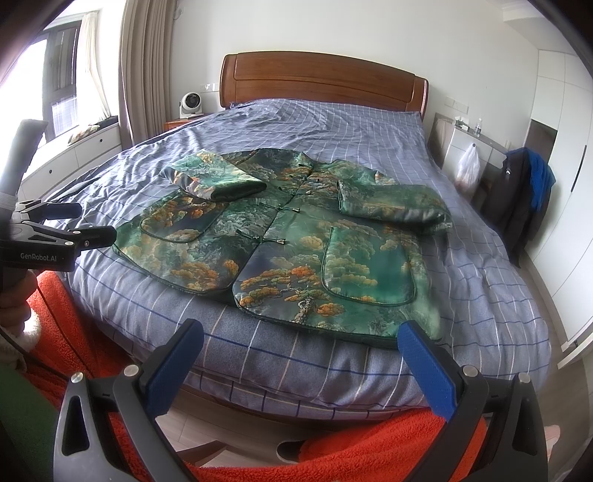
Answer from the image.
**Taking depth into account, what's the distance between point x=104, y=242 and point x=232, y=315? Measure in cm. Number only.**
18.3

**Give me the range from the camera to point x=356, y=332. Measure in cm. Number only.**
25.3

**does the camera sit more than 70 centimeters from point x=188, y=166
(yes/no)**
No.

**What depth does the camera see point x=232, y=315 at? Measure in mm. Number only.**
281

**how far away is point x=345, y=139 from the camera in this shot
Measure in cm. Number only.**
107.5

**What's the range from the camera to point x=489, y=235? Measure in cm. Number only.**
49.3

